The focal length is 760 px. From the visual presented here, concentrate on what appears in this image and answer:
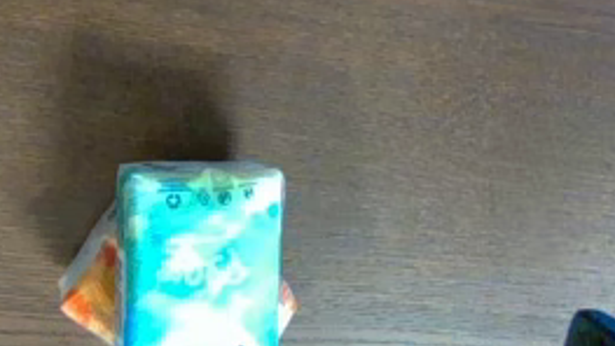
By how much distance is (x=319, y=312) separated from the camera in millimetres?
313

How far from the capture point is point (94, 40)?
25.9 cm

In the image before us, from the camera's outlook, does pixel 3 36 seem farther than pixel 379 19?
No

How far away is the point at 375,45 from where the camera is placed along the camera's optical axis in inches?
11.02

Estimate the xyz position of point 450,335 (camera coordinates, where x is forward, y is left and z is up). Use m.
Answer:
(0.328, -0.056, -0.065)

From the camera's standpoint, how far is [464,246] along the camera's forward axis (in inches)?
12.40

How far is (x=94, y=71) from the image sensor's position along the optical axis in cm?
26.3

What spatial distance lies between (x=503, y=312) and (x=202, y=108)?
0.492ft

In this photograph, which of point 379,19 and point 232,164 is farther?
point 379,19

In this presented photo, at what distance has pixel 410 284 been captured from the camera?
31.6cm

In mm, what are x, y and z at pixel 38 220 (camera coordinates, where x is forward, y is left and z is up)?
(278, 101, -18)

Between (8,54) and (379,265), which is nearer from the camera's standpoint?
(8,54)

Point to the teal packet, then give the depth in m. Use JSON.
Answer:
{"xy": [195, 281], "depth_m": 0.242}

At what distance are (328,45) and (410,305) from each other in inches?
4.41

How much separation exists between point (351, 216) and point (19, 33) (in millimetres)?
142

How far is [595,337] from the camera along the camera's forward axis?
3.76 inches

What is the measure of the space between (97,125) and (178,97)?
0.03m

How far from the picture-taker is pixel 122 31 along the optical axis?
260mm
